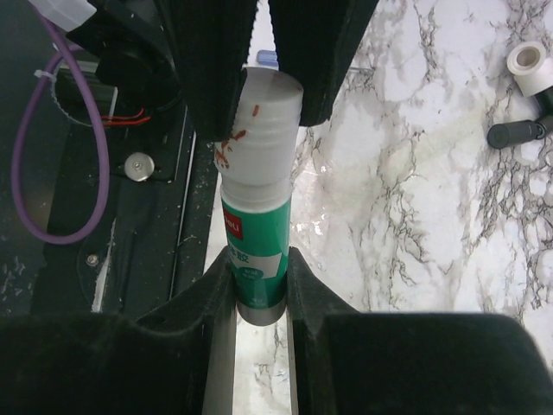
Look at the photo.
Input: How far from the camera would you say the white cap at (259,113) is? Measure in centimetres.
Output: roughly 6.9 centimetres
Input: Please determine how far apart the surface at (354,164) and the white cap at (259,113) are. Measure in centimetres.
Output: roughly 31.2 centimetres
Input: need distance the surface at (117,195) to the glue stick at (254,233)
Measure in centimetres.
Output: roughly 29.0 centimetres
Input: What's the distance from my viewpoint to the glue stick at (254,233)? Measure in centimetres.
Output: roughly 9.3 centimetres
Input: Compute the depth of the surface at (117,195) in camera coordinates. Measure in centimetres.
Output: roughly 33.7 centimetres
Input: how far the surface at (476,226) from the surface at (9,155)
Measure in centimetres.
Output: roughly 49.0 centimetres
Input: the depth at the surface at (476,226)? Measure in centimetres.
Output: roughly 36.7 centimetres
